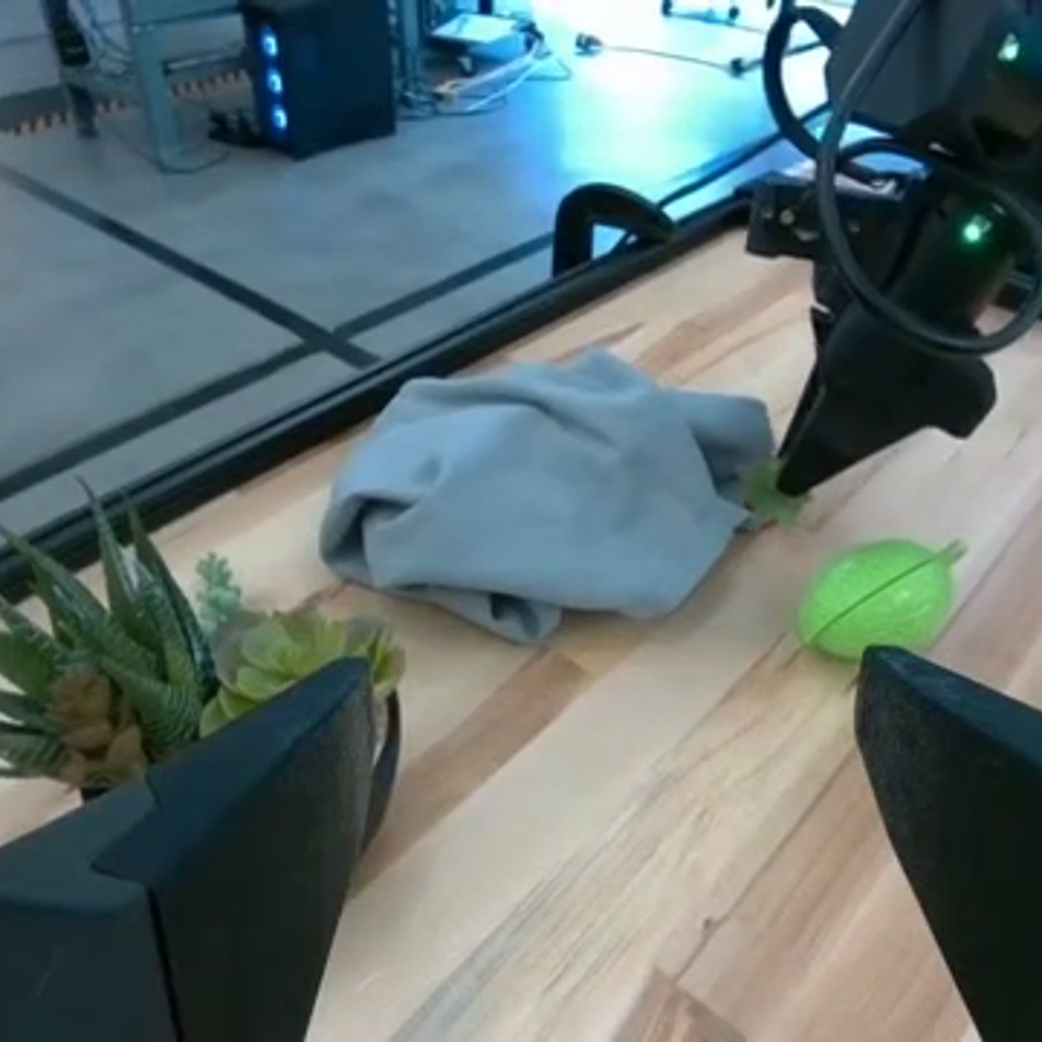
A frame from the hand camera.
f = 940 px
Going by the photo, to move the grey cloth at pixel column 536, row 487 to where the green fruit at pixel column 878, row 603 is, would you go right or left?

right

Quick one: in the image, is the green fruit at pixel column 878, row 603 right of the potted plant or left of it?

right

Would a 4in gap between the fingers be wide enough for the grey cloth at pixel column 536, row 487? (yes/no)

no

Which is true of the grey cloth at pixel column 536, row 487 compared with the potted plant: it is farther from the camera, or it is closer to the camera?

farther

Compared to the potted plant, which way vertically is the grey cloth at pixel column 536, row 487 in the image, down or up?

up

